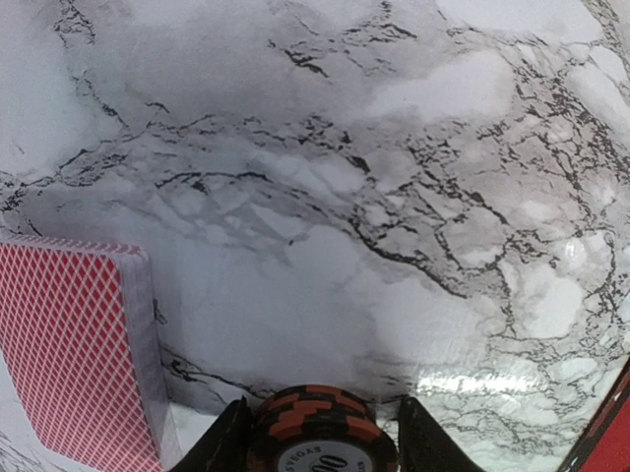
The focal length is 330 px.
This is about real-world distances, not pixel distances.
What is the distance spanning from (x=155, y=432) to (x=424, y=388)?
8.4 centimetres

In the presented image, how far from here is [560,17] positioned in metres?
0.065

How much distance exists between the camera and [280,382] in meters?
0.092

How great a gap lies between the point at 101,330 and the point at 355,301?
0.068 m

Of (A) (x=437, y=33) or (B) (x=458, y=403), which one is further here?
(B) (x=458, y=403)

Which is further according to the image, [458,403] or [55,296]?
[458,403]

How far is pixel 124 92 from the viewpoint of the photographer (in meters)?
0.074

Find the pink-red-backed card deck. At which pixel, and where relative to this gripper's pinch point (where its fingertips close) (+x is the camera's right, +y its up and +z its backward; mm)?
(79,359), offset (-70, 20, 19)

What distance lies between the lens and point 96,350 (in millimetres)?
73

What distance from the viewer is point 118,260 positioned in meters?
0.070

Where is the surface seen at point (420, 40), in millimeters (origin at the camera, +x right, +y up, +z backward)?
(25, 50, -70)

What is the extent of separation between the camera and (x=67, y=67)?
7.2 cm

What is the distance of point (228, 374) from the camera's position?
92 millimetres

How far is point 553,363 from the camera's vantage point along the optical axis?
0.295ft

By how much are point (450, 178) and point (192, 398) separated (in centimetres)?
10.2

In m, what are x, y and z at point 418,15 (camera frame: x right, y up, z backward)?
(0.025, 0.058, -0.068)

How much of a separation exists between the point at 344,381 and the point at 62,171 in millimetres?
107

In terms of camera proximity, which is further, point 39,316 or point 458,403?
point 458,403
